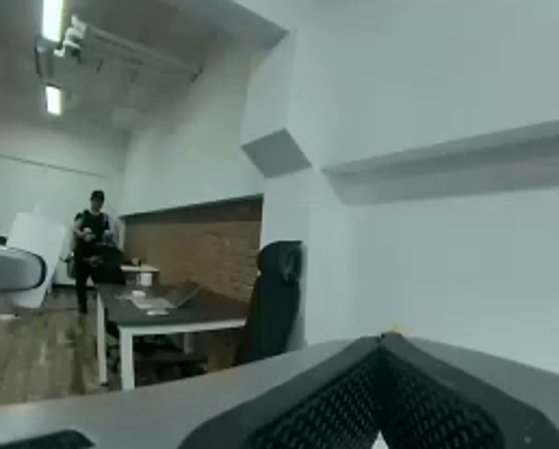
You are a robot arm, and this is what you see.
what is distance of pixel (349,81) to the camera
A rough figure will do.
1.3 m
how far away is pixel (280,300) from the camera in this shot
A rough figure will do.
1.2 m
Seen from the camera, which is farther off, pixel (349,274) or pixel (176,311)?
Pixel (176,311)
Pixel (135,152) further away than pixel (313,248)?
Yes
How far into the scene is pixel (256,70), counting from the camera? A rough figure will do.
1.6 m
